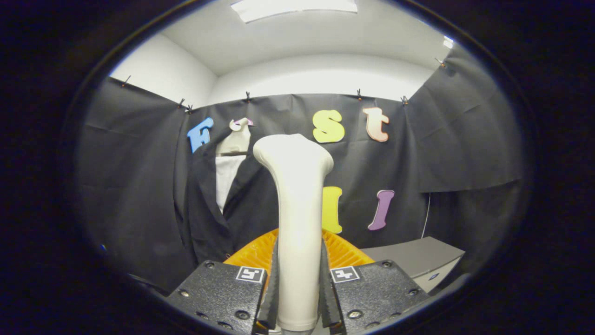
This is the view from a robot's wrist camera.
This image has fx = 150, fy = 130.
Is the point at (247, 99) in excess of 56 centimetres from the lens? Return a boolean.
True

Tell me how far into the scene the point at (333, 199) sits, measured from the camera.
The point at (333, 199) lies at roughly 85.2 centimetres from the camera.

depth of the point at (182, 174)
The estimated depth of the point at (182, 174) from the camera is 81.2 centimetres.

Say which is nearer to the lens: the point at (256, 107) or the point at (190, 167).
Between the point at (256, 107) and the point at (190, 167), the lens is nearest to the point at (190, 167).

